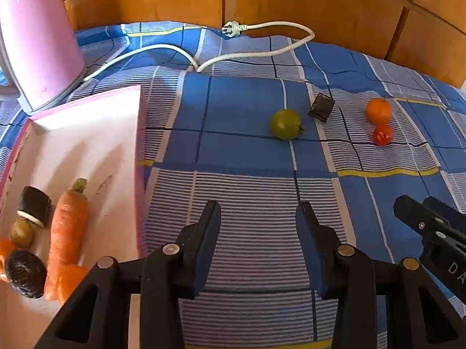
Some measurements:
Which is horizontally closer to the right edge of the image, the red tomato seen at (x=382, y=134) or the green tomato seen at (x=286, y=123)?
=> The red tomato.
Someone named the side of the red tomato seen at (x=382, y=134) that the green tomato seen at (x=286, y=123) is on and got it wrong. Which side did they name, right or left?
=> Right.
